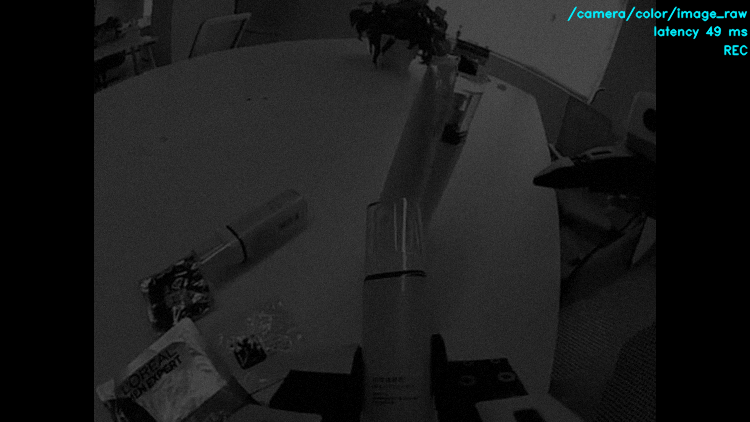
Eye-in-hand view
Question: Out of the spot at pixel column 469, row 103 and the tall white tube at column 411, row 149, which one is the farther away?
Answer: The spot at pixel column 469, row 103.

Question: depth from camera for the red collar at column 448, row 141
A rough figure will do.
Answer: 0.22 m.

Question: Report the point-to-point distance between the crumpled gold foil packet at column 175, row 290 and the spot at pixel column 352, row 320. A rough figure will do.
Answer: 0.16 m.

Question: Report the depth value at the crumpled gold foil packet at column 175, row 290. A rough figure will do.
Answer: 0.19 m.

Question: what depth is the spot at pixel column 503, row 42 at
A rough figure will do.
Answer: 1.88 m.

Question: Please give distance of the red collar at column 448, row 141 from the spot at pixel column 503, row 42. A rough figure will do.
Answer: 2.41 m.

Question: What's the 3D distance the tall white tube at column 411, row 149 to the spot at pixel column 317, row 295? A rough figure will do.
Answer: 0.14 m.

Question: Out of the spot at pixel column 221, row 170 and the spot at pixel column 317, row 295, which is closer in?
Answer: The spot at pixel column 317, row 295.

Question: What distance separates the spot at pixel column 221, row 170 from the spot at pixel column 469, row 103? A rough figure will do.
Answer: 0.30 m.

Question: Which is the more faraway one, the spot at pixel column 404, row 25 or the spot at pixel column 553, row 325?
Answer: The spot at pixel column 404, row 25.

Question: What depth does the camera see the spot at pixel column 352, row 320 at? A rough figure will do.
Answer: 0.22 m.

